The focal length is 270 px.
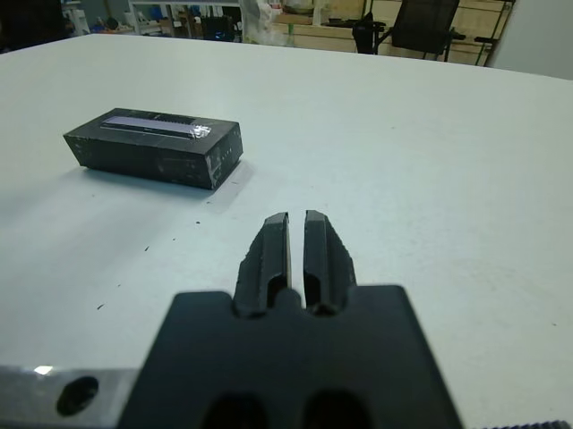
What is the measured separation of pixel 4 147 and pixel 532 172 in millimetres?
471

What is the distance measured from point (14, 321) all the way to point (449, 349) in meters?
0.189

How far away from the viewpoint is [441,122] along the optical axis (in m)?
0.302

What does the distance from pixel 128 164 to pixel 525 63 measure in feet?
9.059

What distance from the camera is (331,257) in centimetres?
8.5

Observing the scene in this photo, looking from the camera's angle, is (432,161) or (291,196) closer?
(291,196)

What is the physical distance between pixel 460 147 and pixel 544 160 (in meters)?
0.077

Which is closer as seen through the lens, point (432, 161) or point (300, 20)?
point (432, 161)

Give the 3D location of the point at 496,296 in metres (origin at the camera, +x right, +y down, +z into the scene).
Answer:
(0.101, 0.034, 0.133)

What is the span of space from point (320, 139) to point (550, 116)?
1.066 feet

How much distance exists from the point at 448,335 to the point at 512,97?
1.460 feet

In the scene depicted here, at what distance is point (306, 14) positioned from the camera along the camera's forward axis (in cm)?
233.6

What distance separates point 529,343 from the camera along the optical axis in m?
0.115

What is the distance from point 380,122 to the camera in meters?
0.297

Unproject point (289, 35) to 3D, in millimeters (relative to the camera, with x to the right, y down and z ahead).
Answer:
(-55, -1727, 2349)

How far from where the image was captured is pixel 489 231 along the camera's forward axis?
0.169 meters

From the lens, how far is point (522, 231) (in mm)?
171

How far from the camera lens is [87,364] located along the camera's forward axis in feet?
0.333

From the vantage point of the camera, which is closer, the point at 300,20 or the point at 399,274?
the point at 399,274

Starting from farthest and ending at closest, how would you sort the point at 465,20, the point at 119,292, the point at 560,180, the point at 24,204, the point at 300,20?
the point at 300,20 > the point at 465,20 > the point at 560,180 > the point at 24,204 > the point at 119,292

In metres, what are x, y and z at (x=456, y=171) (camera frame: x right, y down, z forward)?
(0.135, -0.049, 0.224)

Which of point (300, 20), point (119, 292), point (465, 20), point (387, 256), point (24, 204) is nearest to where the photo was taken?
point (119, 292)

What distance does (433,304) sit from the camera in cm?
12.8
